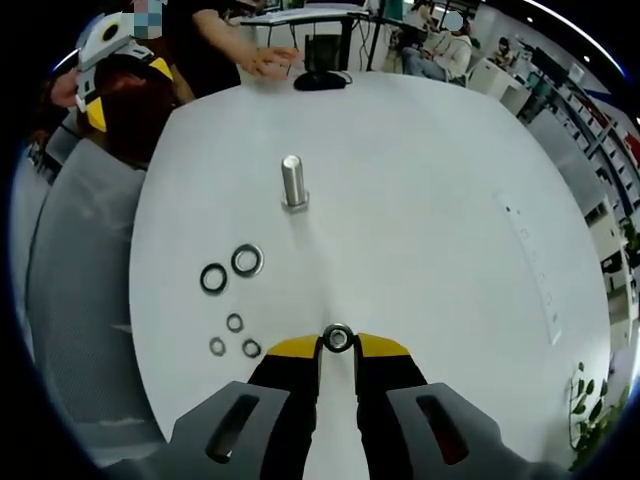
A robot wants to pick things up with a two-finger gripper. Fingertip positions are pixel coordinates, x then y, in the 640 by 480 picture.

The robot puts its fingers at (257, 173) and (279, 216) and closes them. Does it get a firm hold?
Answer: No

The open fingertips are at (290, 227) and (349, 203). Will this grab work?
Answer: No

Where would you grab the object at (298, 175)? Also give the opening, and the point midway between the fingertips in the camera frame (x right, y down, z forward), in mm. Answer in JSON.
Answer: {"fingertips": [[275, 185], [312, 182]], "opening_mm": 38, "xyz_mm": [-34, -59, 206]}

